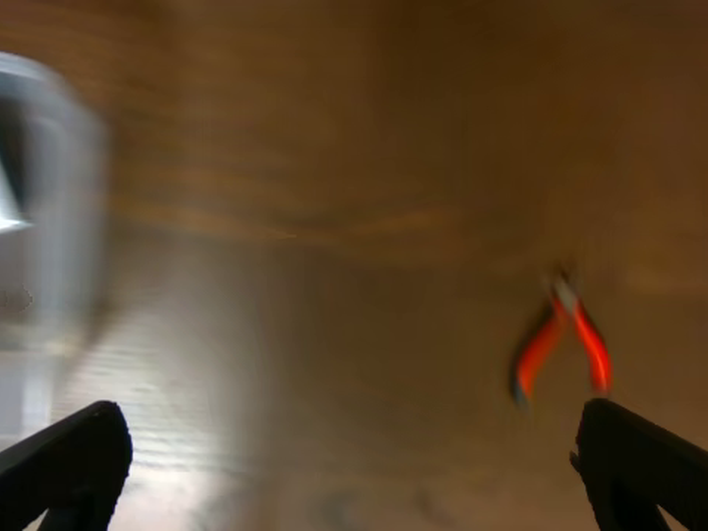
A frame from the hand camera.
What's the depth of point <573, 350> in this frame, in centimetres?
I'd say 38.1 cm.
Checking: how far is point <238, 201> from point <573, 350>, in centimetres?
Around 28.1 cm, point to point.
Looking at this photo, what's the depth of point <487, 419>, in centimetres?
The camera is 37.8 cm from point <487, 419>.
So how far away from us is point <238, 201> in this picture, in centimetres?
I'd estimate 31.3 cm.
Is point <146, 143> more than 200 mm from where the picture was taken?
Yes
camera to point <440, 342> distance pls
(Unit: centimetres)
It's roughly 35.9 cm from the lens.
